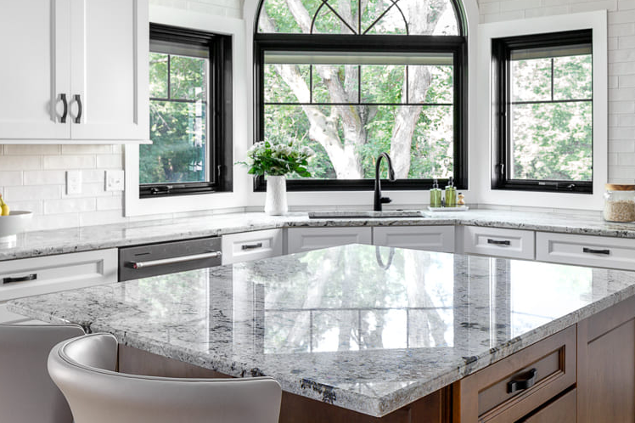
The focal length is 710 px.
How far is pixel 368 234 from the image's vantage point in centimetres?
410

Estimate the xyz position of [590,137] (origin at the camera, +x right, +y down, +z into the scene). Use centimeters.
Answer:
(172, -47, 438)

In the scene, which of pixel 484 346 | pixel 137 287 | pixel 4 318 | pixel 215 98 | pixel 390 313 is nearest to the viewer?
pixel 484 346

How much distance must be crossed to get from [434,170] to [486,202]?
16.4 inches

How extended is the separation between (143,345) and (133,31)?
2583 mm

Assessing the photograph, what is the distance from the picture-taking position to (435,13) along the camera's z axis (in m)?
4.79

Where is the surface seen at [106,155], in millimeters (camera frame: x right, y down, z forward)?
(-1157, -316, 4041)

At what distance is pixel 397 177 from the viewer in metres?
4.87

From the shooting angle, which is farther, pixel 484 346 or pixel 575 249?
pixel 575 249

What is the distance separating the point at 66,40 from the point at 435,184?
2409 millimetres

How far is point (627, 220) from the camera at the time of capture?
381cm

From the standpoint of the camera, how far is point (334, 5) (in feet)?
15.4

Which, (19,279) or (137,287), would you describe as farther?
(19,279)

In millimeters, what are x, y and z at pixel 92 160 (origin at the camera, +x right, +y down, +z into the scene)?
(-1215, -283, 3978)

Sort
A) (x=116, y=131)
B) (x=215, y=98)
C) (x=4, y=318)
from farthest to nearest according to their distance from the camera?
(x=215, y=98) > (x=116, y=131) > (x=4, y=318)

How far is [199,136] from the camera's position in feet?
15.0

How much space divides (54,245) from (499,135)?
292cm

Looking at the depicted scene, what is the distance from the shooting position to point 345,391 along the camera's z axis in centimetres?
112

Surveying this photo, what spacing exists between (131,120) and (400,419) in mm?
2750

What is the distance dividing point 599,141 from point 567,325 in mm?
2973

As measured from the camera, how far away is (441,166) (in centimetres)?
486

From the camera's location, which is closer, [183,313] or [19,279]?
[183,313]

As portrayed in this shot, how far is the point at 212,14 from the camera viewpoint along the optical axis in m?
4.48
